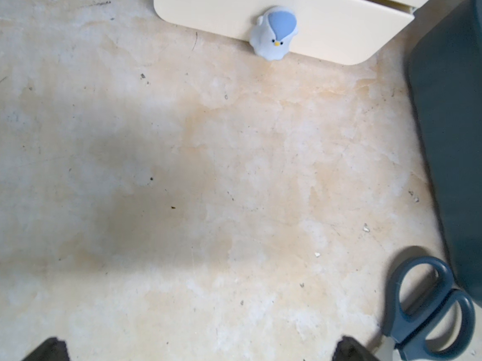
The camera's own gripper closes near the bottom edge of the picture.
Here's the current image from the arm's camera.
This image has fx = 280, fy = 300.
(1) how far do the fingers have to go forward to get to the dark-blue-handled scissors near (406, 329)
A rough figure will do. Reply in plain English.
Solution: Ignoring sideways offset, the dark-blue-handled scissors near (406, 329) are ahead of the fingertips along the approach axis by 0.07 meters.
(2) Compute the lateral displacement of the dark-blue-handled scissors near (406, 329) from the center of the fingertips. A rough figure will do. Reply in plain English.
Solution: The side-to-side move that centers the gripper on the dark-blue-handled scissors near (406, 329) is 0.14 meters right.
